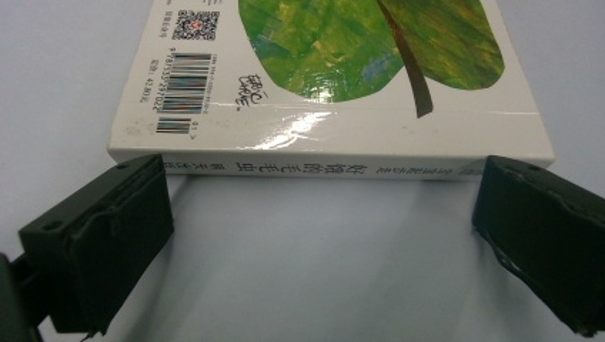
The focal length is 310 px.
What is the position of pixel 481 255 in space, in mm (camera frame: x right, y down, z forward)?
(55, 26, 95)

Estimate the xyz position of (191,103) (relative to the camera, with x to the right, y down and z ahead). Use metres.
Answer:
(-0.031, -0.019, 0.087)

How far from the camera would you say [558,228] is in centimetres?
6.2

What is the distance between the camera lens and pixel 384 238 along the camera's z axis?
9.7 cm

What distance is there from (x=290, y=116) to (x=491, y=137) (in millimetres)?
56

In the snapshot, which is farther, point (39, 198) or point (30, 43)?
point (30, 43)

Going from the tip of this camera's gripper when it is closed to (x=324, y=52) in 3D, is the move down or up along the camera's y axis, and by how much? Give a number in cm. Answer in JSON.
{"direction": "up", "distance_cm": 3.9}

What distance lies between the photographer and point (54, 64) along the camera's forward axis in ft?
0.39

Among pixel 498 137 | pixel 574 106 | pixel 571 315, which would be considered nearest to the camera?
pixel 571 315

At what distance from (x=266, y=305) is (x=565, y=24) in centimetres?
16.9

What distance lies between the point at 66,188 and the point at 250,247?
6.3 centimetres

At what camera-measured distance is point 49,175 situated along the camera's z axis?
101 mm

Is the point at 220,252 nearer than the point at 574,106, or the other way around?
the point at 220,252

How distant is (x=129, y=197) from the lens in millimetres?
67

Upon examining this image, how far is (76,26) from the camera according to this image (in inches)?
4.94

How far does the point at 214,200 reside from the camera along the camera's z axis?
0.10 meters

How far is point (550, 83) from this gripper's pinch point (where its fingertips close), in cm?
9.7

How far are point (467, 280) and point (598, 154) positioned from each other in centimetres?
7.1

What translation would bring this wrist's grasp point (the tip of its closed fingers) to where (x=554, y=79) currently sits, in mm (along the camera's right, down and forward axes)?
(91, -39, 11)

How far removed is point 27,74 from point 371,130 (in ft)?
0.42

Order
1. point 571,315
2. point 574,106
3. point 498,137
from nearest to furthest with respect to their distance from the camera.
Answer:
1. point 571,315
2. point 498,137
3. point 574,106

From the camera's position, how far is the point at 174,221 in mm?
97

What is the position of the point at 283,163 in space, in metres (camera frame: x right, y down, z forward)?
(-0.005, -0.002, 0.086)

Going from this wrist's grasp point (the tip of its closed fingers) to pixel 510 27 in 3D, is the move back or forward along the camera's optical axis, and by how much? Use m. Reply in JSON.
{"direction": "forward", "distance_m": 0.022}

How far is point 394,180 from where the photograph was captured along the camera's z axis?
10.4 cm
